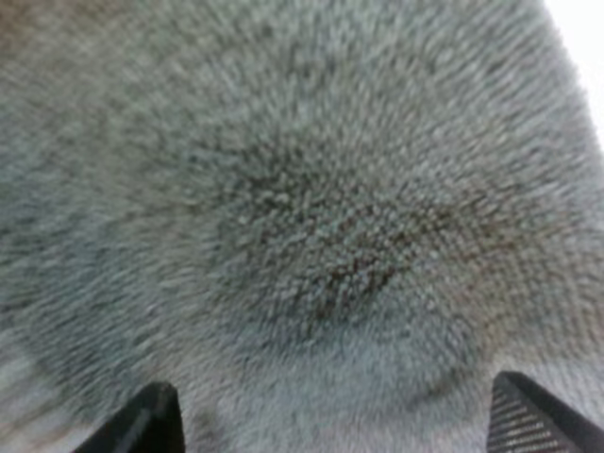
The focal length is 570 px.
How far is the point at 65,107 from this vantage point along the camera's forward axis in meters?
0.10

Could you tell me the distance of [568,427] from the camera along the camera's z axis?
0.08 m

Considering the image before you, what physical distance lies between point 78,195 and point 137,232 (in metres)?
0.01

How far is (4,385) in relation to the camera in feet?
0.39

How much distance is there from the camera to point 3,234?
0.11 meters

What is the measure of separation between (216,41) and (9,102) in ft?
0.13

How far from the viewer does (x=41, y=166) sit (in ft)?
0.35

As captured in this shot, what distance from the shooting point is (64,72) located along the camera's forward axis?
3.91 inches

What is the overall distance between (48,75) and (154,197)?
0.089 feet

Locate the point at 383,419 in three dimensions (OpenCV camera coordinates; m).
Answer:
(0.014, 0.038, 0.120)

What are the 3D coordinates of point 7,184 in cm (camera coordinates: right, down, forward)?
(-5.6, -1.0, 10.5)

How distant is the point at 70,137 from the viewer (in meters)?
0.10

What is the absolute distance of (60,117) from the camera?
103mm

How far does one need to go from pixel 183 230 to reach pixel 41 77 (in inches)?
1.40

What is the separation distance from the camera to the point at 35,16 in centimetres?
9.5

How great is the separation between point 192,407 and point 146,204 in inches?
1.62

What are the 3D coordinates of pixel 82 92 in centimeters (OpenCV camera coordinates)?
(-4.0, -2.5, 10.1)
